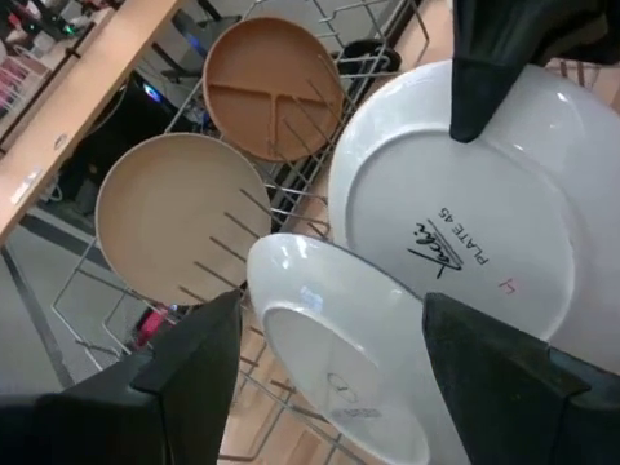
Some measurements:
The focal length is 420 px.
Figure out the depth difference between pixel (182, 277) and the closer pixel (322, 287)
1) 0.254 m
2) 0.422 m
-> 1
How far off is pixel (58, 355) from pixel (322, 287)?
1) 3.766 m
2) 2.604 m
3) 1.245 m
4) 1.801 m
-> 2
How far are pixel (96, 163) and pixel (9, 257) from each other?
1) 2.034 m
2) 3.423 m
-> 1
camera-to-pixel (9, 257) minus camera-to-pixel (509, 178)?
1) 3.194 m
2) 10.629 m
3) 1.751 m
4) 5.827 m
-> 1
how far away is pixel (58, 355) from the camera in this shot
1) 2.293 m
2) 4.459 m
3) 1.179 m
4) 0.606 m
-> 1
